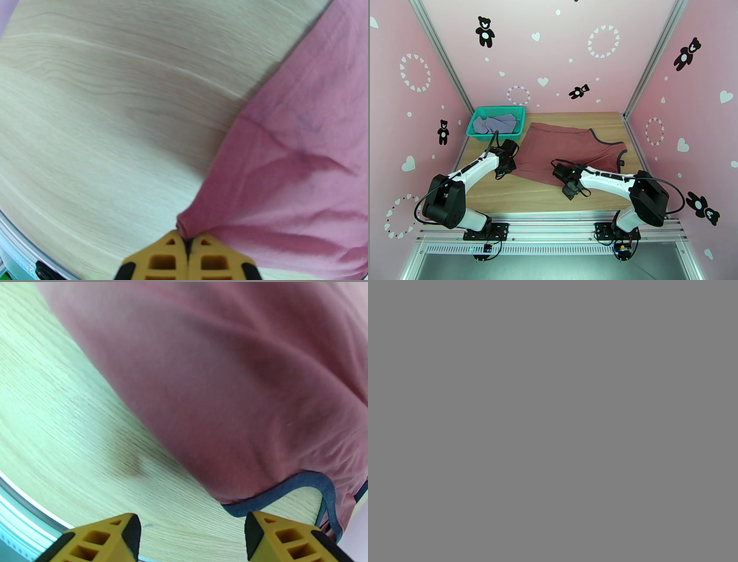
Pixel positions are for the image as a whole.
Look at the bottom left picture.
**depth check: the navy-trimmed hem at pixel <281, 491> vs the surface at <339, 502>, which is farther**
The surface at <339, 502>, by depth.

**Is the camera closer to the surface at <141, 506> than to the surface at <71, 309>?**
No.

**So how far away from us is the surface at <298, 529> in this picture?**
Approximately 6.3 cm.

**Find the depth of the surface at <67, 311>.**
I'd say 6.9 cm.

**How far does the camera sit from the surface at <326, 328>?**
Estimated at 9.7 cm.

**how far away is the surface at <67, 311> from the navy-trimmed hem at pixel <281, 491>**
Close to 19.1 cm.

